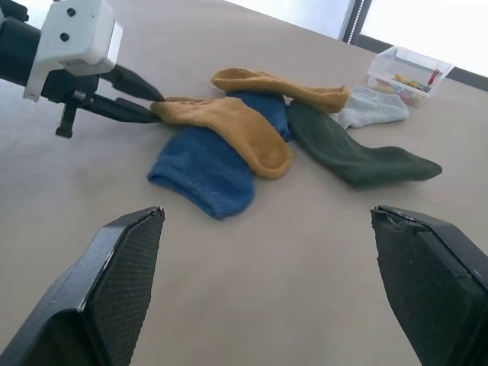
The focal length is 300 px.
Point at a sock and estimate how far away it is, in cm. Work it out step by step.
Location: (328, 99)
Endpoints: (212, 77), (345, 101)
Apparent span = sqrt((345 - 212)^2 + (101 - 77)^2) = 135 px
Real span ≈ 16.6 cm
Depth = focal length * real span / apparent span = 300 * 16.6 / 135 = 36.9 cm
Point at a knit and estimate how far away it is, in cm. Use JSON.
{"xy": [241, 126], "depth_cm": 29.7}
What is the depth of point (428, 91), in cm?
46.9
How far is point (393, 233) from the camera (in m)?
0.085
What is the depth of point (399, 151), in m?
0.316
